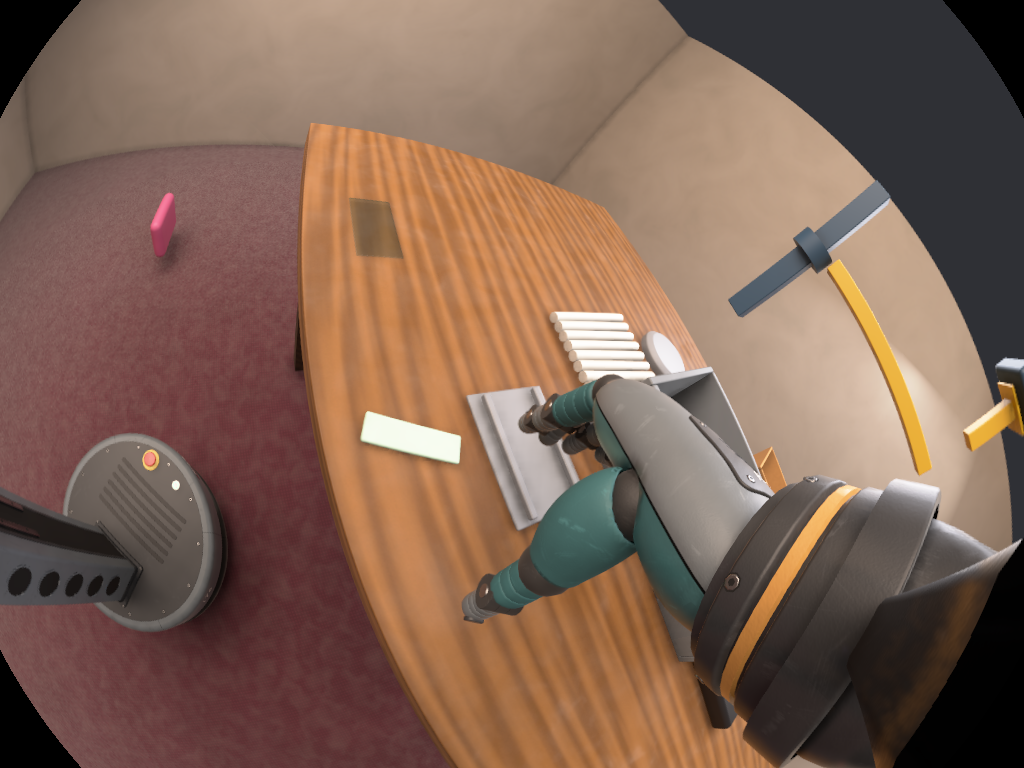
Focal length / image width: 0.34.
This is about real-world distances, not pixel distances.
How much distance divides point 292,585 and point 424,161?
1.040 meters

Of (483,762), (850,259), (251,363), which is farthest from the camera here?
(850,259)

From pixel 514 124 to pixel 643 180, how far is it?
0.951 m

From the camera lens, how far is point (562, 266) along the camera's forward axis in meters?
0.594

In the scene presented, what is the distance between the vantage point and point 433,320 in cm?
37.0

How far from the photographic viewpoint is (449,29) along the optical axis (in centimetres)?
113.8

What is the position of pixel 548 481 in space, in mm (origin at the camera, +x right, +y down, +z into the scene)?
(37, 99, 342)

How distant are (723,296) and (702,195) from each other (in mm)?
637

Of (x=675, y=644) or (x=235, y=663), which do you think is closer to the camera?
(x=675, y=644)

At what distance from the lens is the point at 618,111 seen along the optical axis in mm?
1949

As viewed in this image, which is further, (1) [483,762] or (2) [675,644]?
(2) [675,644]

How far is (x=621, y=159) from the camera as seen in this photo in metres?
2.031

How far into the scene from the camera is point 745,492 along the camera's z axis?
7.0 cm

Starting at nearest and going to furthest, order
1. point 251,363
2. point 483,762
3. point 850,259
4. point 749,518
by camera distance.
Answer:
point 749,518 → point 483,762 → point 251,363 → point 850,259

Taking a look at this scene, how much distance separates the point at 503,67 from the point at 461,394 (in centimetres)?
220.4

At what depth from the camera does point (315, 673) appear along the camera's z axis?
579 millimetres

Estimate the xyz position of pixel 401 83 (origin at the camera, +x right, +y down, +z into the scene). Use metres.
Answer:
(-0.620, -1.687, 1.368)

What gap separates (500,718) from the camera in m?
0.196

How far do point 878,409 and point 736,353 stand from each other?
89.4cm

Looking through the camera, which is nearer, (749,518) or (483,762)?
(749,518)

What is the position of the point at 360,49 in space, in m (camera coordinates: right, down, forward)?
(-0.781, -1.725, 1.072)

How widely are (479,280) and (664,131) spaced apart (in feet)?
7.443

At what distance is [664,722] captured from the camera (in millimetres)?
253
